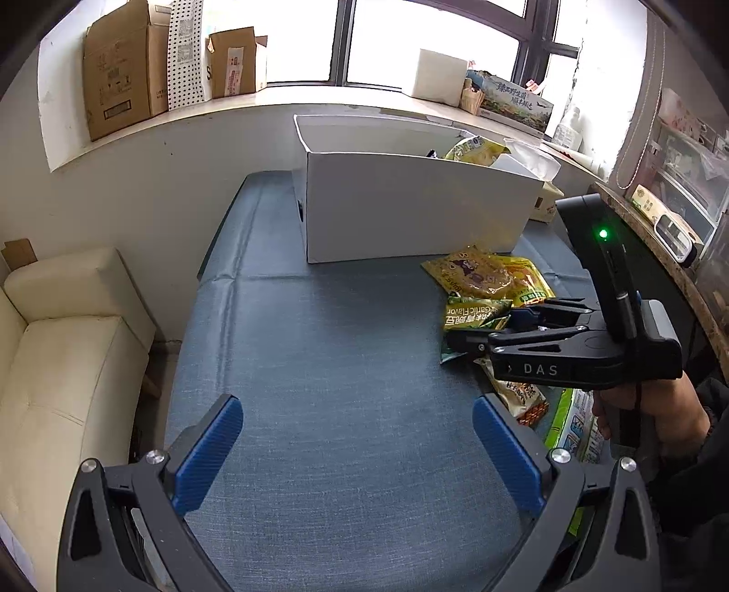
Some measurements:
Q1. How far from the camera would you say pixel x=487, y=183 is? Give it in centimetres.
A1. ~25.3 cm.

Q2. Say whether pixel x=206, y=278 sits closer to the lens than pixel x=449, y=150 does. Return a boolean.
A2. True

Q3. At which pixel can you see a white box, and how far away, in centimetres? Answer 'null' if you can't see it.
A3. x=410, y=213, 26.6 cm

Q4. Do you see a yellow snack bag anywhere? Return a boolean.
A4. True

Q5. Locate a green packet and estimate the distance from the camera (centimetres). Answer 'null' if you can't see it.
A5. x=569, y=423, 17.6 cm

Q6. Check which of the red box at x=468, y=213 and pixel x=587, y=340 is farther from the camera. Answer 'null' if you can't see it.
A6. null

